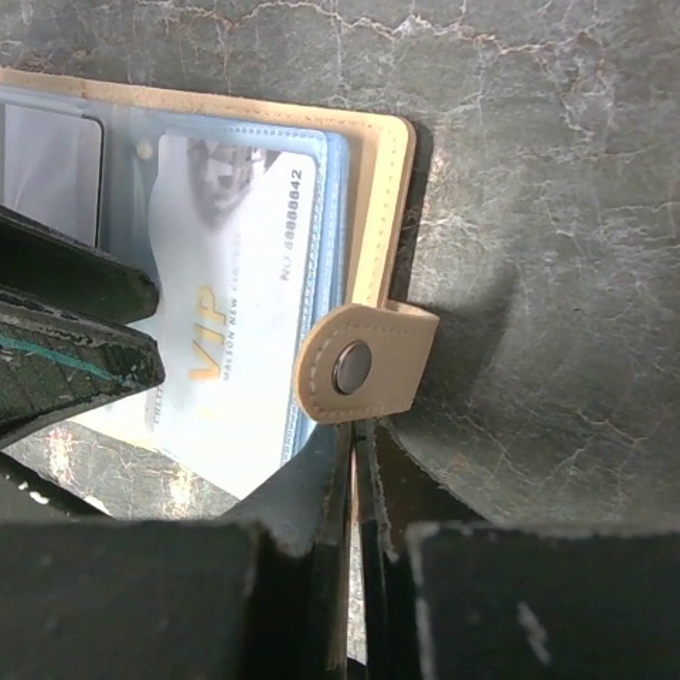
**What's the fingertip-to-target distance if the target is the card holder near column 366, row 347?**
about 39 millimetres

